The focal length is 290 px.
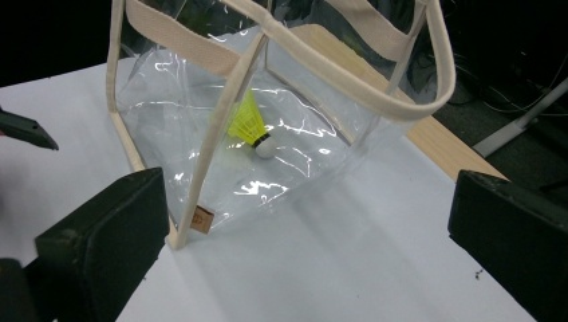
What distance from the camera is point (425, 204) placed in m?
0.337

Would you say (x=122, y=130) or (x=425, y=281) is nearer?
(x=425, y=281)

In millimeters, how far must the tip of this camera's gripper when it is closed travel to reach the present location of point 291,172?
229

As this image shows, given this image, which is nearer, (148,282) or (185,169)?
(148,282)

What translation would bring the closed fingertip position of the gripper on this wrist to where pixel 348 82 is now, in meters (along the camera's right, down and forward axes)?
(0.022, -0.043, 0.025)

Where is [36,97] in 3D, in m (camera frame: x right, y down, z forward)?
(-0.308, -0.079, 0.360)

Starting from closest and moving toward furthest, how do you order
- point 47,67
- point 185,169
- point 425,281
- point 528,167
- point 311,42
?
1. point 425,281
2. point 185,169
3. point 311,42
4. point 47,67
5. point 528,167

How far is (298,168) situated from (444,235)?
0.579 ft

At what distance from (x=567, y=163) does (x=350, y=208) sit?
4.985 feet

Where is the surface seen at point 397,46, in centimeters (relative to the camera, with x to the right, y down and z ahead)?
(9.1, -9.2, 23.3)

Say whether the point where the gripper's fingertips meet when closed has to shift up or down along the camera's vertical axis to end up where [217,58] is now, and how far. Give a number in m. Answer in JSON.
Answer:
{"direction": "up", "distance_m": 0.083}

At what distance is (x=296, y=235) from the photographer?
29.7 centimetres

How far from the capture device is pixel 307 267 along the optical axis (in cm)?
28.0

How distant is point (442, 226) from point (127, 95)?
1.304ft

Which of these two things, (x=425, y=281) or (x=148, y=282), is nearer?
(x=148, y=282)

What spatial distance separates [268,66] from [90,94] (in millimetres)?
246

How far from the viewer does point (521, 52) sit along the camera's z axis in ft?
4.593

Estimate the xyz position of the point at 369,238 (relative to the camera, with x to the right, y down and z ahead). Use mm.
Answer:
(90, 81, 305)

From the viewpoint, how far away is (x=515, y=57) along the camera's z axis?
4.603ft

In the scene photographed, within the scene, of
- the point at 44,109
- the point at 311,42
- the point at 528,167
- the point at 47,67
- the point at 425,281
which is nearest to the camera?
the point at 425,281

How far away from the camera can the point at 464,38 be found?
1.563 m

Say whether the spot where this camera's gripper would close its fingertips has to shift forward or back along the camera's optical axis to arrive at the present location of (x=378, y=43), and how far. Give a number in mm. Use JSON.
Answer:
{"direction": "forward", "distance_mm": 135}

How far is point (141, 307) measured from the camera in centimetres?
24.4

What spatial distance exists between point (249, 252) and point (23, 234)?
20.9cm

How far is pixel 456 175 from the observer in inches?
14.85

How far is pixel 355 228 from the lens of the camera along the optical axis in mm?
310

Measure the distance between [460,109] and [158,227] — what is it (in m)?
1.624
